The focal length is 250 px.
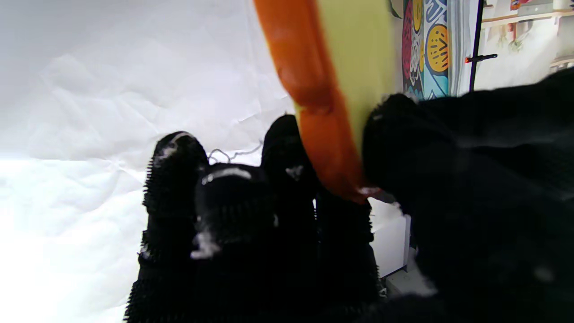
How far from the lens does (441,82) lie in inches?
41.92

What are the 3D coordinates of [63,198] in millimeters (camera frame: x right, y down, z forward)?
(-464, 72, 519)

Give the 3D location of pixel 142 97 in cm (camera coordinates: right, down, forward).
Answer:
(-30.5, -14.8, 54.0)

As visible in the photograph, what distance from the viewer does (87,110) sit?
19.72 inches

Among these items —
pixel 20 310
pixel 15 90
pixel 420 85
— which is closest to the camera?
pixel 15 90

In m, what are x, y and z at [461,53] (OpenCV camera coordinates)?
(0.794, -0.487, 1.063)

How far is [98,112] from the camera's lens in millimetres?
511

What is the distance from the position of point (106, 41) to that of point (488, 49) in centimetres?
273.7

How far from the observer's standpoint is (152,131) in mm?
564

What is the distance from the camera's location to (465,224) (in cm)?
5.1

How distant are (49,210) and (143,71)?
0.36m

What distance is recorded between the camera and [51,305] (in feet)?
1.82

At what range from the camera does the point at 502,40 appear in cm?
210.2

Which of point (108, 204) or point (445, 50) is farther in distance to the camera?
point (445, 50)

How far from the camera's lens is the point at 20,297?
1.721 feet

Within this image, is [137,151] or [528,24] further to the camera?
[528,24]

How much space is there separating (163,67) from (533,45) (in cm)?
334.4

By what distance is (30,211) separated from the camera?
498 millimetres

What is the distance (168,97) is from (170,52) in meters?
0.10

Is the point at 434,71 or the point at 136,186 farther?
the point at 434,71

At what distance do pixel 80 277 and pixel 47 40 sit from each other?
51.7 centimetres

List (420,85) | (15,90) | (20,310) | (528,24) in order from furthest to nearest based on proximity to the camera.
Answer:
(528,24)
(420,85)
(20,310)
(15,90)

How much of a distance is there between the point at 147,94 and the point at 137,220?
30.1cm
